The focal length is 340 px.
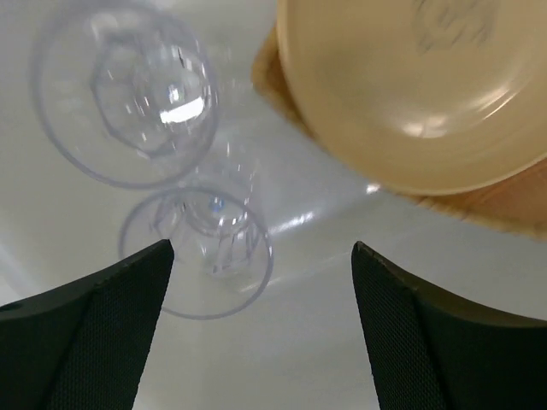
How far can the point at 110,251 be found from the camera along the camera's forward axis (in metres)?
0.278

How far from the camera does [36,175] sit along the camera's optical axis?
0.251 m

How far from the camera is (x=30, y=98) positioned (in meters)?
0.229

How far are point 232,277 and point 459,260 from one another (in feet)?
0.645

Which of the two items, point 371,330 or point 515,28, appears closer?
point 371,330

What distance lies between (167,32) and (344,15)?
11.4 cm

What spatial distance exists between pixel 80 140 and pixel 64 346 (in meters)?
0.208

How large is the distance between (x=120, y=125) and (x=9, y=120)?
0.255ft

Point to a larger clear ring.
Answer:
(125, 93)

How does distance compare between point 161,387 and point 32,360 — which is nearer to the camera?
point 32,360

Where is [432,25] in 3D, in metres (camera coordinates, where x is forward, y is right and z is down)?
(0.182, 0.087, -0.100)

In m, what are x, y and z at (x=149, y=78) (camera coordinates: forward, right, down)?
(0.226, -0.084, -0.088)

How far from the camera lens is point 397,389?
0.093 metres

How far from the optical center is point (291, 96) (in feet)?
0.591

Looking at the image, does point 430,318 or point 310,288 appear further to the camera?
point 310,288

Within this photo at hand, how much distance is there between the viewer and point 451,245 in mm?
282

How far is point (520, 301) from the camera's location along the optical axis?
0.307 metres

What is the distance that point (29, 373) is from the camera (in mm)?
64
